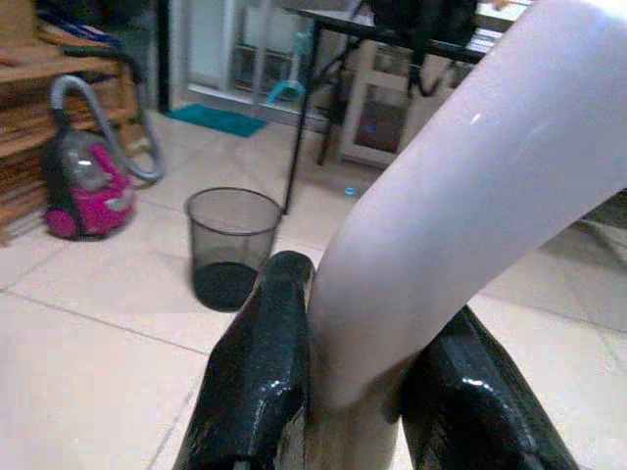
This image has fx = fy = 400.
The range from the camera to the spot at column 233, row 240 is 33.4 inches.
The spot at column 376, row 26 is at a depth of 39.6 inches.
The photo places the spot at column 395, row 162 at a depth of 2.4 inches.
